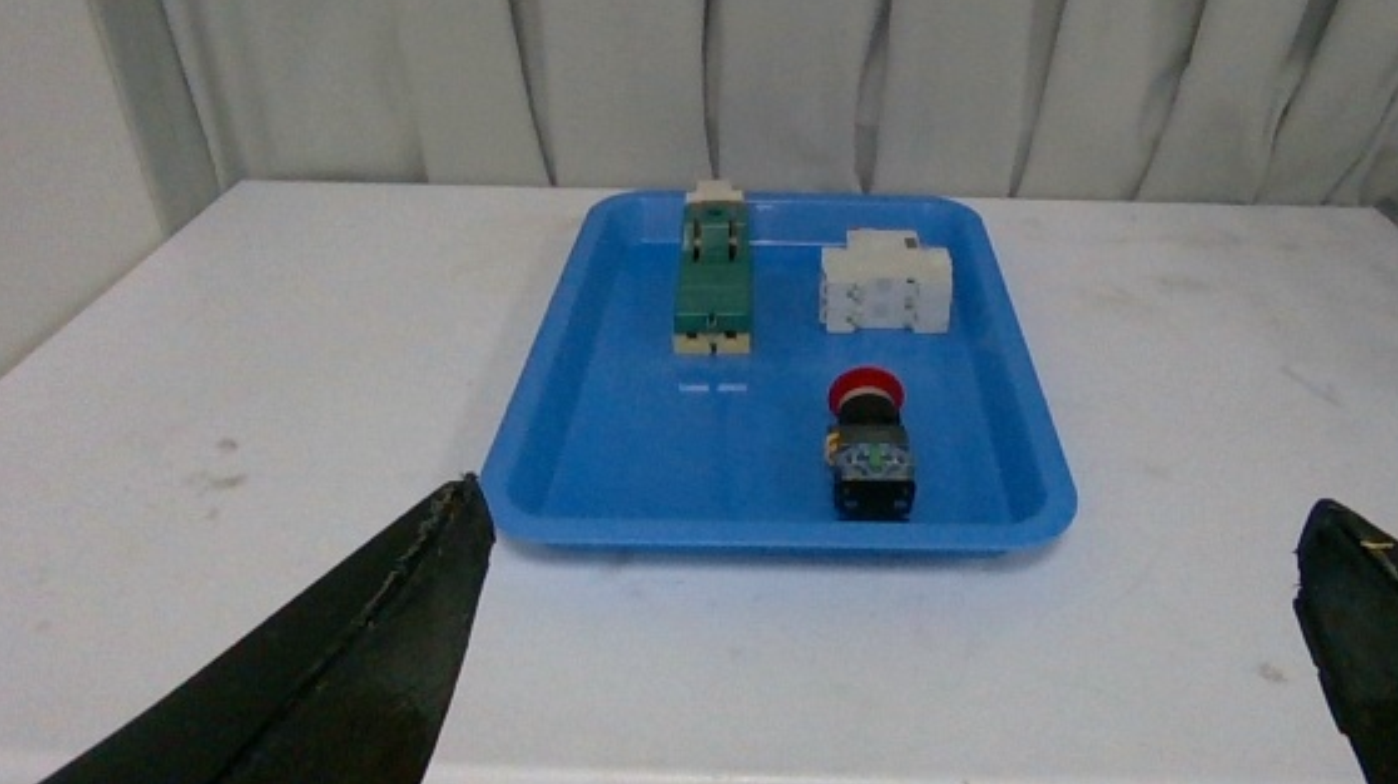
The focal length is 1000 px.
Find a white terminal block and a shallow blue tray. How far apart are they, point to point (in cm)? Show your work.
White terminal block: pixel (885, 284), depth ≈ 58.1 cm
Shallow blue tray: pixel (640, 439), depth ≈ 51.0 cm
Gap across the image ≈ 15.4 cm
Depth gap = 58.1 - 51.0 = 7.1 cm
Straight-line distance = √(gap across the image² + depth gap²) = √(15.4² + 7.1²) = 17.0 cm
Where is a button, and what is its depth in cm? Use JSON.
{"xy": [870, 439], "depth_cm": 46.3}
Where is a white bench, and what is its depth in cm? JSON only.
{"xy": [236, 419], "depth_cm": 51.8}
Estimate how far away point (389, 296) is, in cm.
62.2
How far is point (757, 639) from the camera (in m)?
0.404
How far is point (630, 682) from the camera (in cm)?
38.6
